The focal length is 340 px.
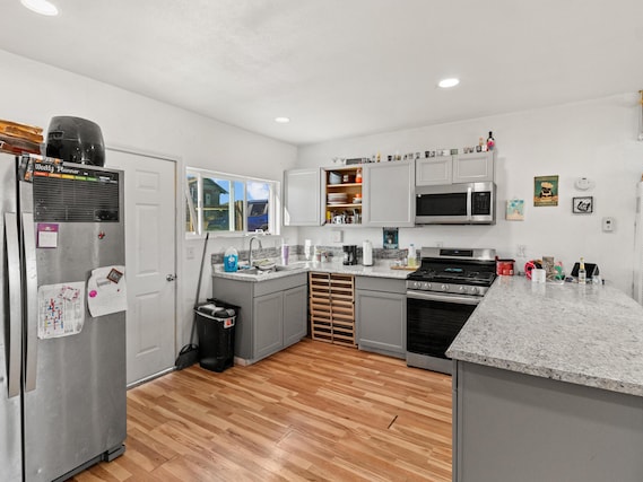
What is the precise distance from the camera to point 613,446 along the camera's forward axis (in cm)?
115

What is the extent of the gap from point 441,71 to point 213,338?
120 inches

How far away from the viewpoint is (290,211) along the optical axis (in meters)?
4.69

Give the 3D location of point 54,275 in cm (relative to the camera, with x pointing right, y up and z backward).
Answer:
(-141, -18, -178)

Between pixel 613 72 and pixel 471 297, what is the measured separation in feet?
6.76

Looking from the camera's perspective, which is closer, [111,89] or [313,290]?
[111,89]

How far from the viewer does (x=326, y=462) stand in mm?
2054

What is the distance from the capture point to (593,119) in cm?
323

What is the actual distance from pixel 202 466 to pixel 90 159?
1.93 metres

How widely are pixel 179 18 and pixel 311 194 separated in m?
2.79

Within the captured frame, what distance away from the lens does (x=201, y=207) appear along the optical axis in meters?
3.66

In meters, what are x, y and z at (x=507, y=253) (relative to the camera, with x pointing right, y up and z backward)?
(1.96, -0.13, -3.64)

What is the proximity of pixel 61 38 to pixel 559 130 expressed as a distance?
4144mm

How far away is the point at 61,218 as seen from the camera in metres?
1.81

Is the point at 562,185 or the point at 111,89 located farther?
the point at 562,185

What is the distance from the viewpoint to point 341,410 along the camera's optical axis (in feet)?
8.63

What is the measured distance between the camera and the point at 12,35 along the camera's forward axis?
206 centimetres

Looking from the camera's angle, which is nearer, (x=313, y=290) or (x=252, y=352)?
(x=252, y=352)

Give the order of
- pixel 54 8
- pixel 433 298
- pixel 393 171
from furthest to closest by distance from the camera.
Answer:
pixel 393 171 → pixel 433 298 → pixel 54 8

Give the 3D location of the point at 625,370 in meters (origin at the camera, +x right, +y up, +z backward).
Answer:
(1.02, -0.43, -1.16)

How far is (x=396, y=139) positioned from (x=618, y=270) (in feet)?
8.55

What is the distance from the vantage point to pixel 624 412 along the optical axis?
44.5 inches

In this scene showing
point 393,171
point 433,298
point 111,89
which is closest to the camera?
point 111,89
